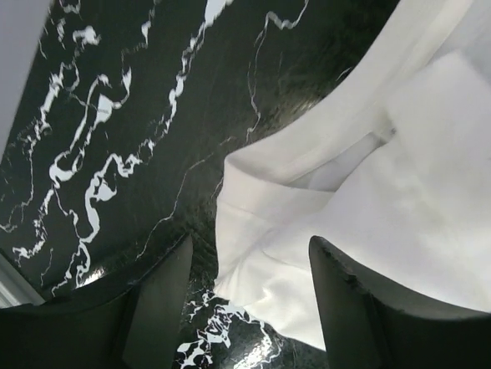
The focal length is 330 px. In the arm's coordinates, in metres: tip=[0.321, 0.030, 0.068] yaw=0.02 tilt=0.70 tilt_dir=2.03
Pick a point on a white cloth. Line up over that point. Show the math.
White cloth: at (424, 211)
Where the gripper would land: (276, 221)
Offset right in the picture ~ 0.078 m
Offset up in the picture ~ 0.011 m
Picture right, in the arm's axes = (cos(yaw), sin(yaw)) = (cos(0.02), sin(0.02)) = (1.000, 0.020)
Picture up, in the arm's axes = (-sin(yaw), cos(yaw)) = (-0.020, 1.000)
Move = offset right * picture right + offset up * picture up = 0.078 * (1.000, 0.020) + 0.011 * (-0.020, 1.000) = (0.078, 0.013) m
Target = tip + move = (0.321, 0.030) + (0.078, 0.013) = (0.399, 0.043) m
Length of the move = sqrt(0.078**2 + 0.013**2) = 0.079 m
Lined up before the move (within 0.02 m)? 0.079 >= 0.02, so no
